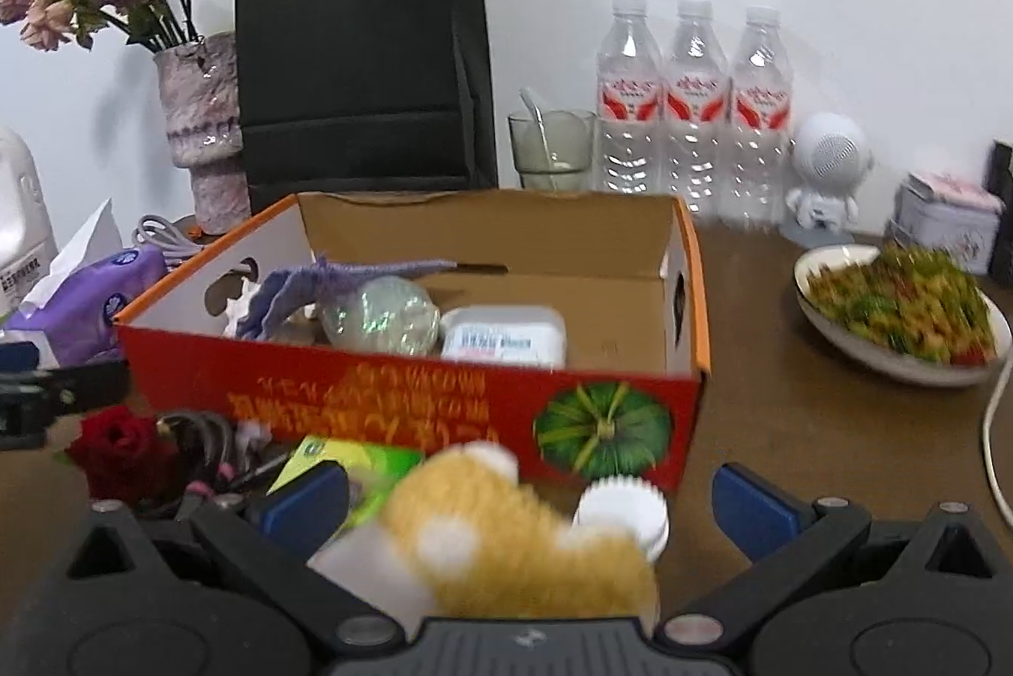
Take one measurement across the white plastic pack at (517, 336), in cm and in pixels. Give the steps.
True size ≈ 6.7 cm
Endpoints: (442, 333), (566, 338)
Size in pixels = √((566 - 442)² + (338 - 333)²) = 124 px
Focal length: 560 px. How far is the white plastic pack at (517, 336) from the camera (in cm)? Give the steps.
Depth = focal length · true size / size in pixels = 560 · 6.7 / 124 = 30.3 cm
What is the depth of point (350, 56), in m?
0.46
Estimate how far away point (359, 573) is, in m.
0.16
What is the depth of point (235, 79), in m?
0.52
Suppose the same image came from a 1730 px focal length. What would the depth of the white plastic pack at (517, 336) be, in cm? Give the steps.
Depth = focal length · true size / size in pixels = 1730 · 6.7 / 124 = 93.5 cm
